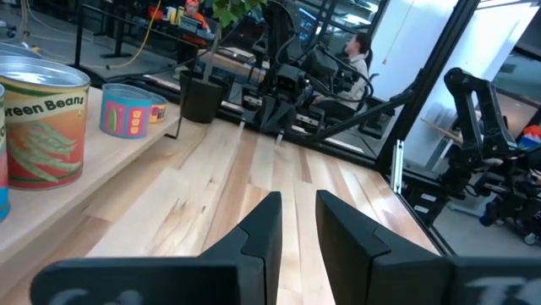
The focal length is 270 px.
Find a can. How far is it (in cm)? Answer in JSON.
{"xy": [46, 85], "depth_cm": 21.7}
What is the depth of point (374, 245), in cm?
6.3
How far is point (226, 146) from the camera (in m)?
0.58
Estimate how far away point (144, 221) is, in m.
0.32
